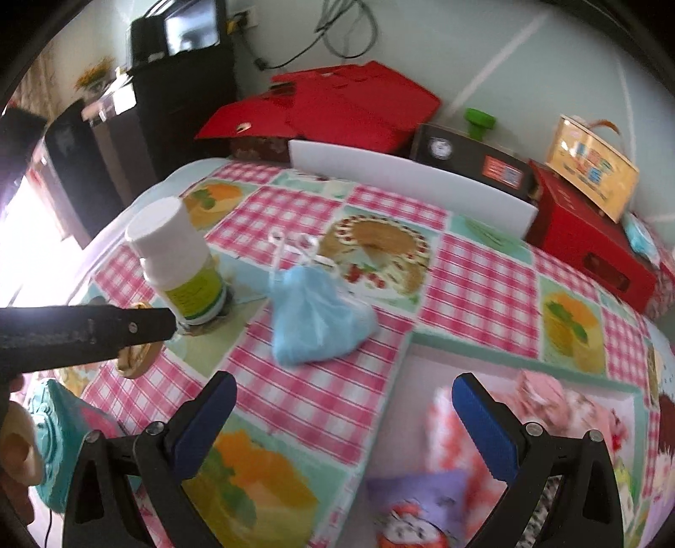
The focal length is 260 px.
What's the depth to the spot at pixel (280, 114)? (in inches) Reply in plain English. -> The distance from the camera to the spot at pixel (280, 114) is 16.4 inches.
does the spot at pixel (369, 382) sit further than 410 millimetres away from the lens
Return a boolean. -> False
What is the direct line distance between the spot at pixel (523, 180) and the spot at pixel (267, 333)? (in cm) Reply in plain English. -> The estimated distance from the spot at pixel (267, 333) to the spot at pixel (523, 180) is 38.2 centimetres.
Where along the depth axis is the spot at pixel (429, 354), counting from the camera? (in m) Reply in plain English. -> Looking through the camera, the spot at pixel (429, 354) is about 0.176 metres away.
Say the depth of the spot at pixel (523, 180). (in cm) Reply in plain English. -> The distance from the camera to the spot at pixel (523, 180) is 27.6 centimetres.
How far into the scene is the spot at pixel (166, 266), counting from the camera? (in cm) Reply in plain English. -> The range from the camera to the spot at pixel (166, 266) is 14.8 centimetres.
